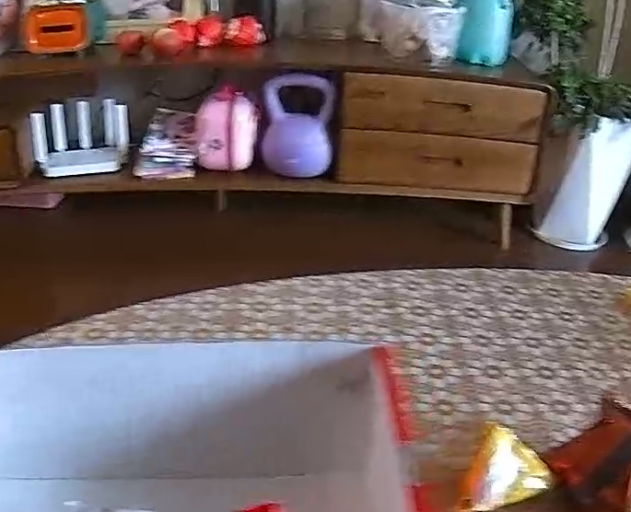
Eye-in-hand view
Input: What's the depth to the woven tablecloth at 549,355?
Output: About 58.5 centimetres from the camera.
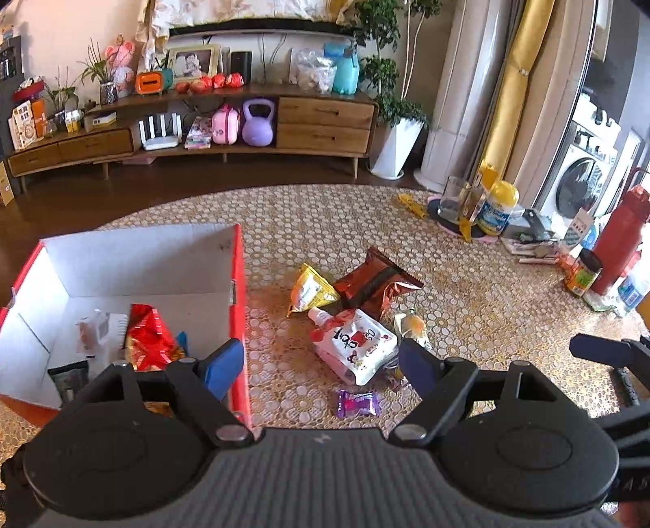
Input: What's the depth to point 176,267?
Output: About 34.1 centimetres from the camera.
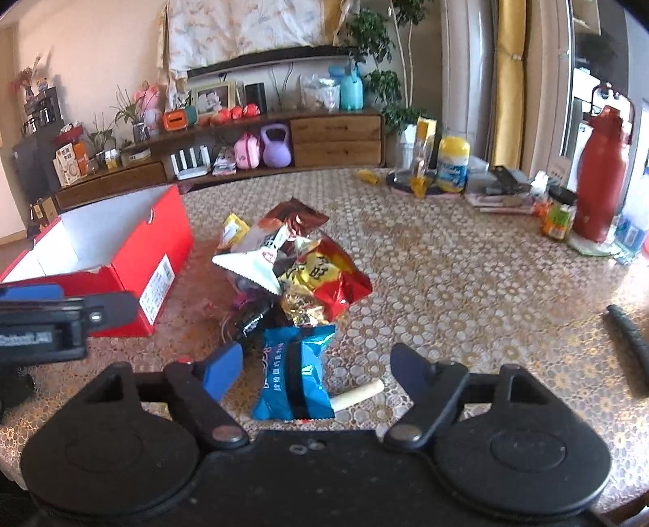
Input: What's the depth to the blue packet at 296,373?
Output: About 22.3 centimetres from the camera.
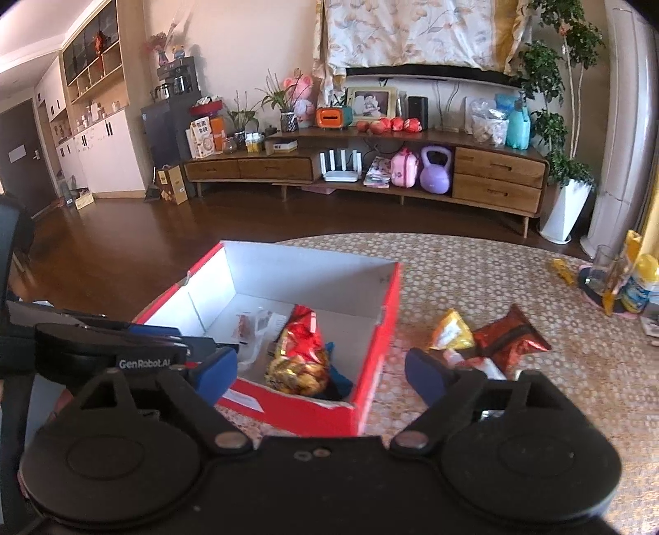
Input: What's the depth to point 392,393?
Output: About 34.7 centimetres from the camera.
